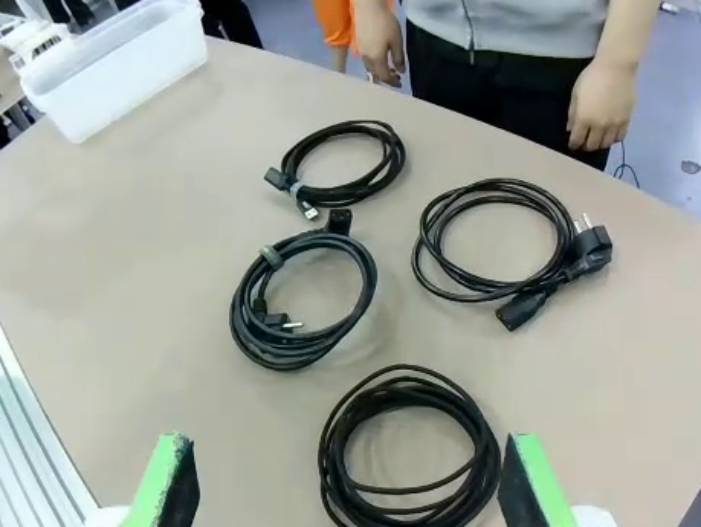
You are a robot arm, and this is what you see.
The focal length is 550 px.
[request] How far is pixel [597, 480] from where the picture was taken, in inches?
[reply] 14.3 inches
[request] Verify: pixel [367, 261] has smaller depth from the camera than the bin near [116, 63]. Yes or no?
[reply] yes
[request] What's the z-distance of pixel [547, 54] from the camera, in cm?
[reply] 70.0 centimeters
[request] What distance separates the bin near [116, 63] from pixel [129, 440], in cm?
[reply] 62.1 centimeters
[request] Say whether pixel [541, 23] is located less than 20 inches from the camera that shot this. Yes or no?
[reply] no
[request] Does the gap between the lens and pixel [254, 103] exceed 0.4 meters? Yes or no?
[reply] yes
